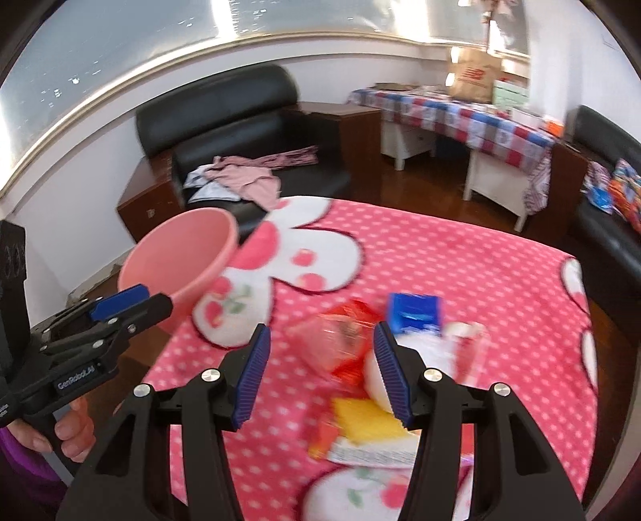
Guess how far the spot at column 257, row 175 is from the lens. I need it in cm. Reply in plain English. Estimated at 78.5 cm.
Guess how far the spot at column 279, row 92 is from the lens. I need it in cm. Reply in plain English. Estimated at 98.3 cm.
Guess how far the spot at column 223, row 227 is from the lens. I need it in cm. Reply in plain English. Estimated at 40.2 cm.
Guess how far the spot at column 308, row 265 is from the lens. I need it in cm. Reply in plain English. Estimated at 31.8 cm.
